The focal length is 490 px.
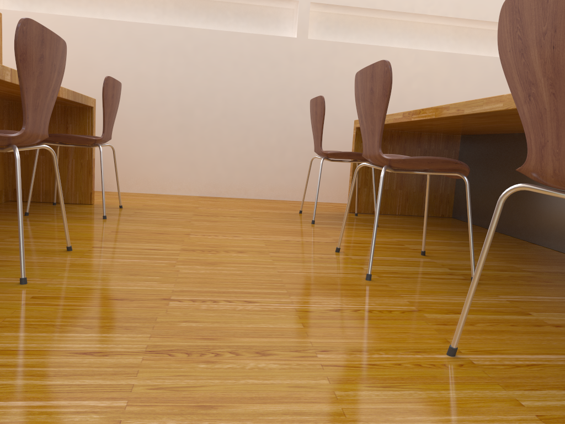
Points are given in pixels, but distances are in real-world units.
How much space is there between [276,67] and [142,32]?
98 cm

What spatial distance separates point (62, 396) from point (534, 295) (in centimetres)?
135

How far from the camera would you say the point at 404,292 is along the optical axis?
1.44 meters

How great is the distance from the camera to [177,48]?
351cm

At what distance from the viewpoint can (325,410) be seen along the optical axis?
758 millimetres

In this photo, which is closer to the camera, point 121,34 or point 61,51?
point 61,51

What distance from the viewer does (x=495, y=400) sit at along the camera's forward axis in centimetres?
82

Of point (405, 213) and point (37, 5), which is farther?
point (37, 5)

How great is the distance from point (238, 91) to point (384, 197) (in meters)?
1.33

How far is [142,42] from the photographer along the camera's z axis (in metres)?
3.47

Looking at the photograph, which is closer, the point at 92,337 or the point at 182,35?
the point at 92,337

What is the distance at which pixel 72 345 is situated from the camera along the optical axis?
3.05 feet

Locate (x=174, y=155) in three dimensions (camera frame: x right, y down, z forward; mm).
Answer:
(-800, -413, 3608)

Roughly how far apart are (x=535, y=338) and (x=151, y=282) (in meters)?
0.99

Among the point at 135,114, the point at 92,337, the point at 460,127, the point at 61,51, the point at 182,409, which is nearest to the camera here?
the point at 182,409

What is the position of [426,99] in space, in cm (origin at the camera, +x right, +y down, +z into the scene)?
(112, -87, 380)

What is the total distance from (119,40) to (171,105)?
0.57 metres

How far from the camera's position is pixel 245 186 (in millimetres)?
3707

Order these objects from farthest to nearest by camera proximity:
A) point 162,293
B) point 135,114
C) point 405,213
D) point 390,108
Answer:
1. point 390,108
2. point 135,114
3. point 405,213
4. point 162,293

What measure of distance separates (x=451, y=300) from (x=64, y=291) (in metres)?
1.05

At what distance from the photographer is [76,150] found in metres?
2.79

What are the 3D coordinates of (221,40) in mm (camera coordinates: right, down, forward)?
(-441, -1243, 3539)

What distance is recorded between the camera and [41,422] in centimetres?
68
